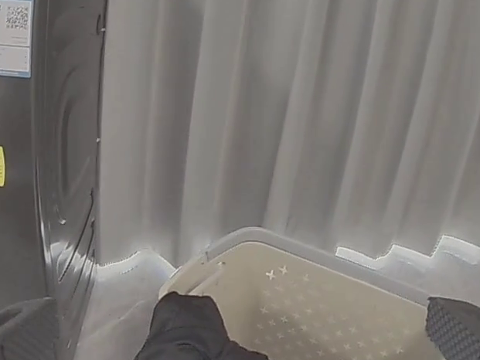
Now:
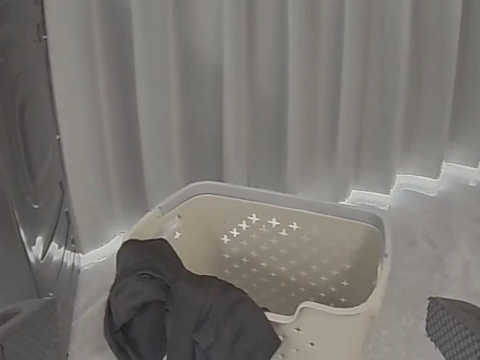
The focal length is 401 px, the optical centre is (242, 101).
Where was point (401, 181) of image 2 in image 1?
[444, 244]
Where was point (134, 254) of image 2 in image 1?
[175, 314]
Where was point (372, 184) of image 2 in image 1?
[415, 242]
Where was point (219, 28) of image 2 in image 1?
[293, 53]
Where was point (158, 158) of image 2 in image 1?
[200, 181]
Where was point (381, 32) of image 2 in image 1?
[458, 86]
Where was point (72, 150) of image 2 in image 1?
[110, 156]
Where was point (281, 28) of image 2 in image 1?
[358, 65]
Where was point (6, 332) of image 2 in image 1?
on the gripper
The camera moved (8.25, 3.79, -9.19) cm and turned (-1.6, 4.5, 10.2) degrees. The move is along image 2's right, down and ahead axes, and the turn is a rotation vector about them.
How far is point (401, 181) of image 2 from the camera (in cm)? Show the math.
Same point in image 1: (444, 244)
Lens distortion: too large to triangulate
Depth by eye ≈ 146.7 cm
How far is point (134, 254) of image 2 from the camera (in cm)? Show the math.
Same point in image 1: (175, 314)
Lens distortion: too large to triangulate
Depth by eye ≈ 52.8 cm
